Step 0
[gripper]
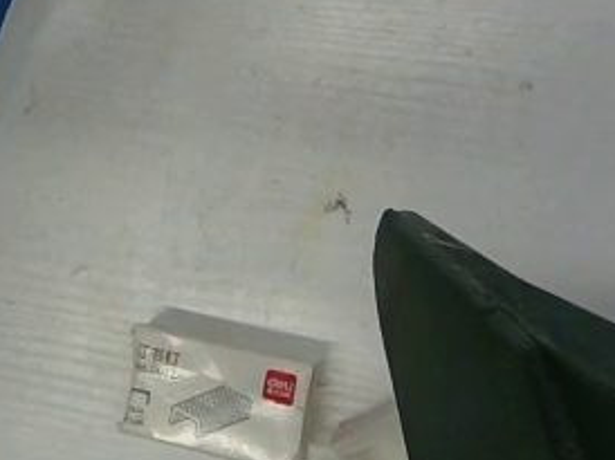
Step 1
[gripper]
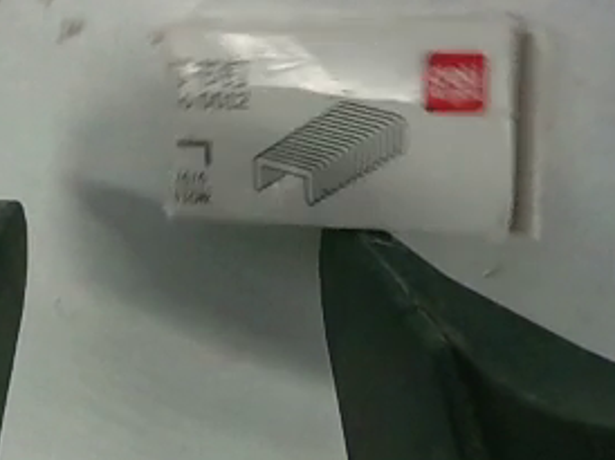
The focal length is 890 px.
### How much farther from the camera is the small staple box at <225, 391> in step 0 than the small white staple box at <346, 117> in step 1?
11.3 cm

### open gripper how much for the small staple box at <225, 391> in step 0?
around 4.9 cm

